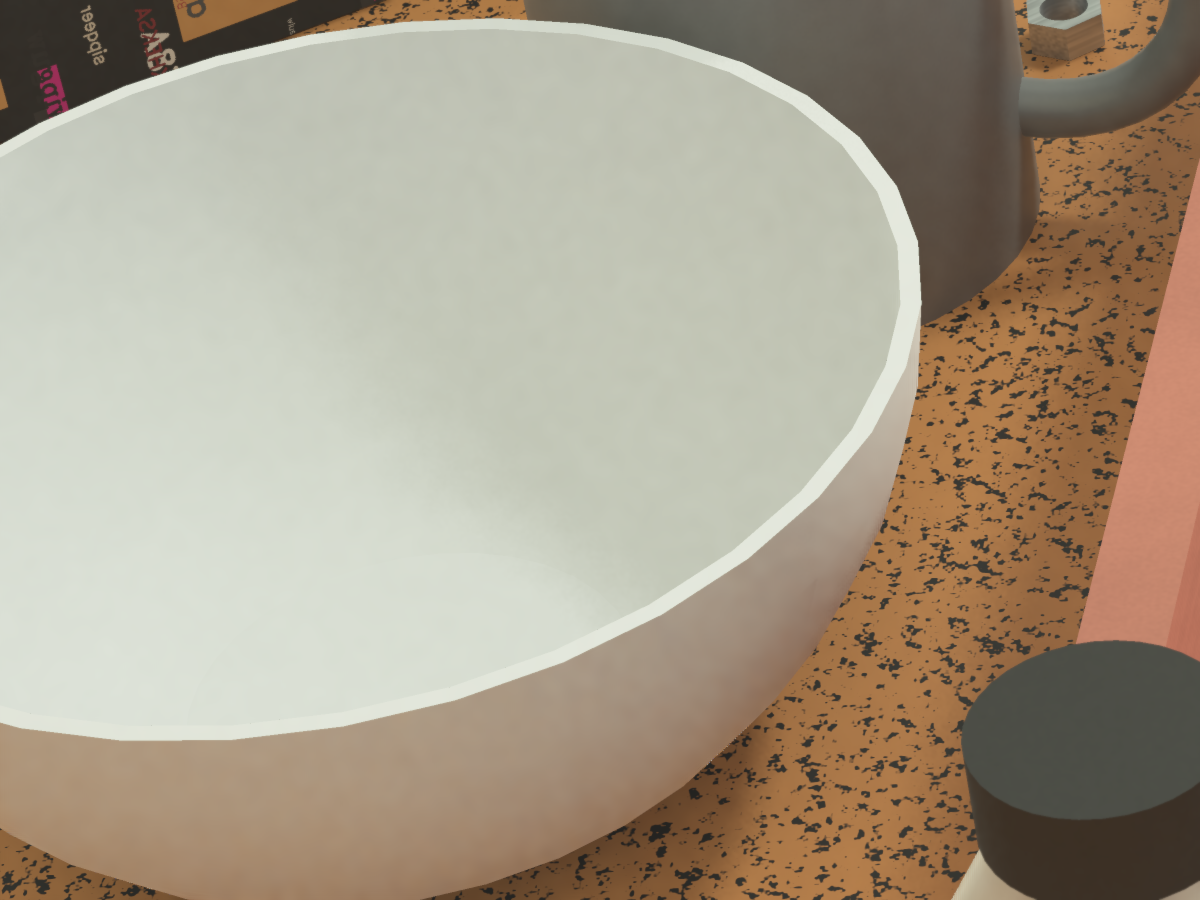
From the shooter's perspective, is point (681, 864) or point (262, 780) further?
point (681, 864)

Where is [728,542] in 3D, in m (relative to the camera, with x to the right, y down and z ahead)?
(0.020, 0.014, 0.807)

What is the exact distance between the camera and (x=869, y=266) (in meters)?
0.783

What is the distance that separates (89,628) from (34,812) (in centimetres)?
9.6

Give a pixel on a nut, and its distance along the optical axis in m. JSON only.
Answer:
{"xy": [1065, 27], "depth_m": 0.917}

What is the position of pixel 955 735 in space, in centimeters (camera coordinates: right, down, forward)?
(5.3, 4.2, 78.1)

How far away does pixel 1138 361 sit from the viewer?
2.779 feet

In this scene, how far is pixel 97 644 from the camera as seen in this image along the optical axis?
81.7 cm

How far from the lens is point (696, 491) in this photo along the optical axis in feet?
2.681

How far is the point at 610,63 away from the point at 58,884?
6.05 inches

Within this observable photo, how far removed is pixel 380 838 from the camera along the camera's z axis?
0.714 metres

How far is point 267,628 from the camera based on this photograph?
2.700ft

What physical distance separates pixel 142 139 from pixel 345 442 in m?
0.058

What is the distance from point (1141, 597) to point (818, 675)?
124 millimetres

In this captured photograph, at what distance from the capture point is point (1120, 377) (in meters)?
0.845

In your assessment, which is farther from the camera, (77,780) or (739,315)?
(739,315)

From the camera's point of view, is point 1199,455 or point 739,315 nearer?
point 1199,455

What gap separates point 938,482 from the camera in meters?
0.831
